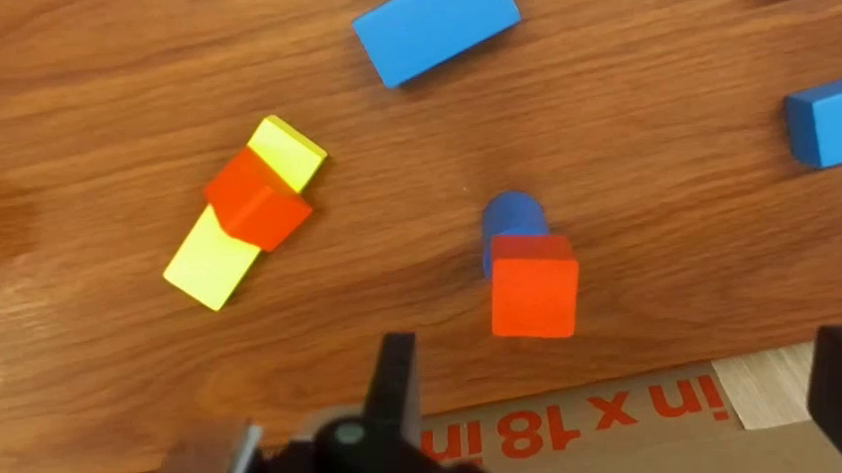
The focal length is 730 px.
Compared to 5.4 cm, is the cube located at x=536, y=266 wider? No.
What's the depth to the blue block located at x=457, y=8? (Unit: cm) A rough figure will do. 27 cm.
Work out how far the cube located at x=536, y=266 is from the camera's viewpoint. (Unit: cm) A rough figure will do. 24 cm.
